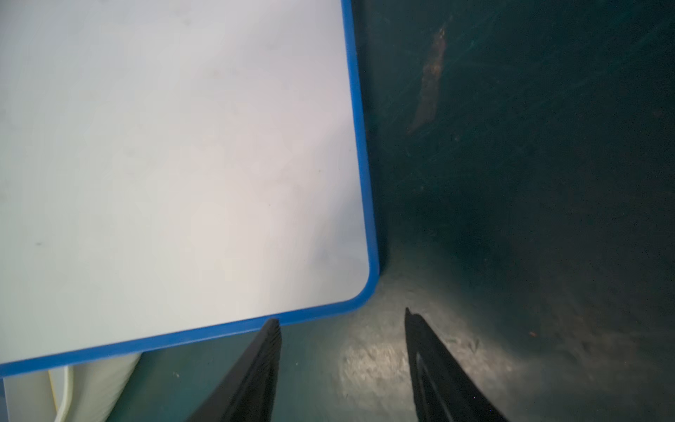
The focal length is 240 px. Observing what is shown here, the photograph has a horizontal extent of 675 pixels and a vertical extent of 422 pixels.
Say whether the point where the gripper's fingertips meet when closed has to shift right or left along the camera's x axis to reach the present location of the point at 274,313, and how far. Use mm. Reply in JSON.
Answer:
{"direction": "left", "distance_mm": 42}

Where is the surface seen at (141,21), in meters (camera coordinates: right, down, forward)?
(-0.144, -0.123, 0.174)

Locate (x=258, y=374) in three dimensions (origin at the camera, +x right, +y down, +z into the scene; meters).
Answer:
(-0.024, 0.050, 0.073)

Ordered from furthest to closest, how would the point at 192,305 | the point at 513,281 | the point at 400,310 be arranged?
1. the point at 192,305
2. the point at 400,310
3. the point at 513,281

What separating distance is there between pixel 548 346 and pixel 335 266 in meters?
0.11

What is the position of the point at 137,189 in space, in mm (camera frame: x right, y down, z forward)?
(-139, -7, 164)

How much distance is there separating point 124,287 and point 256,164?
0.12 metres

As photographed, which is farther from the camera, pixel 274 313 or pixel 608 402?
pixel 274 313

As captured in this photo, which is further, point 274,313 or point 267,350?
point 274,313

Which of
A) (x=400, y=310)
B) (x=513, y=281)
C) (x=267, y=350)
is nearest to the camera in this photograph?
(x=267, y=350)

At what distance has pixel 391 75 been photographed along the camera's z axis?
0.14 metres

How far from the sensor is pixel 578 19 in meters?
0.10

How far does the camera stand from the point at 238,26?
16.0 centimetres

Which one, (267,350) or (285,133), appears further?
(285,133)

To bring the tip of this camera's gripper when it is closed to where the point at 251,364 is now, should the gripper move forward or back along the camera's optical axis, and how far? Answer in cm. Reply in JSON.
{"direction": "back", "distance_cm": 2.6}

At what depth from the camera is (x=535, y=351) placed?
10.6cm

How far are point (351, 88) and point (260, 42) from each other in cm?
7.0

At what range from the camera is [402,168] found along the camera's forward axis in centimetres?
13.3

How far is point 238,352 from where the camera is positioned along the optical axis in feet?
0.61

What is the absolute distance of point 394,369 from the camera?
13.7 cm

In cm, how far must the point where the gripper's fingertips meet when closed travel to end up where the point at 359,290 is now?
5.2

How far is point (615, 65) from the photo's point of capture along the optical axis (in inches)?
3.65

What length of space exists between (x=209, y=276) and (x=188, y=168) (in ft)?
0.22

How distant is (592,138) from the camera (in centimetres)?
9.6

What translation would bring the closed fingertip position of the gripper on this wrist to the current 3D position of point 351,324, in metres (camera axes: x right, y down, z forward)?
(0.009, 0.023, 0.055)

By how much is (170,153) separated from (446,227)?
181 mm

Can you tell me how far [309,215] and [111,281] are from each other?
0.14m
